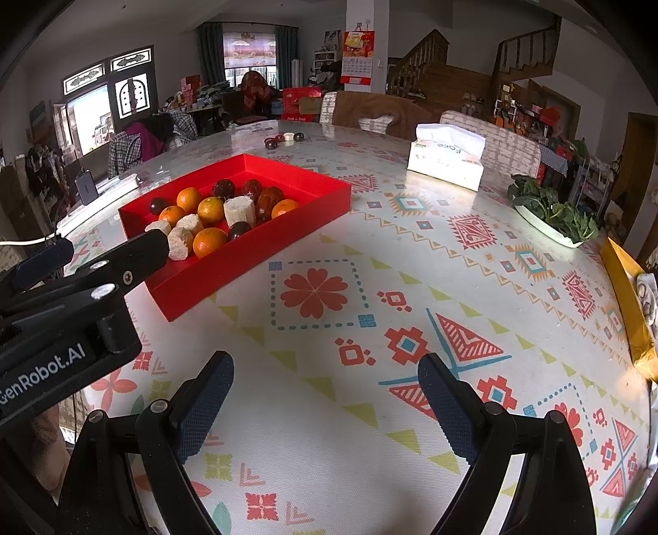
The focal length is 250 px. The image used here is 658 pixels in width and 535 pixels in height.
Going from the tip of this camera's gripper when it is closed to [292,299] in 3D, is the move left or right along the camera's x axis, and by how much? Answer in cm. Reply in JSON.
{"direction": "left", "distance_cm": 2.6}

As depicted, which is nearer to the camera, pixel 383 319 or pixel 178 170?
pixel 383 319

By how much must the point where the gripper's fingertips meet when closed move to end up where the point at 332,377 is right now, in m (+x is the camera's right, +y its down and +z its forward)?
(0.004, 0.022, 0.021)

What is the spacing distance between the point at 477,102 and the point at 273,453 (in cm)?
400.4

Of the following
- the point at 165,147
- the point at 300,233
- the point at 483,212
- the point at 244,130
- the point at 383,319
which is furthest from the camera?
the point at 165,147

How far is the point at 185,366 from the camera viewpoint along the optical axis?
15.0 centimetres

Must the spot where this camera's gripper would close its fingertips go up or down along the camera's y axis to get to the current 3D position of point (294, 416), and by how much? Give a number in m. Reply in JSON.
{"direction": "down", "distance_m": 0.040}

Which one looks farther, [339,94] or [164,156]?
[339,94]

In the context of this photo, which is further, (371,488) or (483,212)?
(483,212)

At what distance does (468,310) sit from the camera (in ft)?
0.62

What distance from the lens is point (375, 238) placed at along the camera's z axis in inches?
10.09

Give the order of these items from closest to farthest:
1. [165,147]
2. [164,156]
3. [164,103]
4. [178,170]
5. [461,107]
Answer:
[178,170]
[164,156]
[165,147]
[461,107]
[164,103]

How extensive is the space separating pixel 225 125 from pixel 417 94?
274.2cm

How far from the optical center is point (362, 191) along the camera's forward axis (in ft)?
1.11

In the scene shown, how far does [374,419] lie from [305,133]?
2.347ft

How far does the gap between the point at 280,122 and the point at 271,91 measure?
9.591ft

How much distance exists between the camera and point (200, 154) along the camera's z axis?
526 mm

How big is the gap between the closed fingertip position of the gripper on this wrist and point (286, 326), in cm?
5.7

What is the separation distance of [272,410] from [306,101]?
2.92 metres

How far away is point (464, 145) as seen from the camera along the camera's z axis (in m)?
0.36

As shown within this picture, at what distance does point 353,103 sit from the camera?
0.82 m

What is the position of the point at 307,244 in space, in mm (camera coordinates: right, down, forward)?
(-17, -39, 246)

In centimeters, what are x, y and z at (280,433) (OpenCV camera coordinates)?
(-2.5, 8.4, 12.4)

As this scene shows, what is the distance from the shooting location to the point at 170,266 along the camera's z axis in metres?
0.22

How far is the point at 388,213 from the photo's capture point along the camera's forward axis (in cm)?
29.5

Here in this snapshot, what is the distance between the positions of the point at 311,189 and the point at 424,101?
3.76m

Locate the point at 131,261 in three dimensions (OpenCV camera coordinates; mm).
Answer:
(-73, -9, 75)
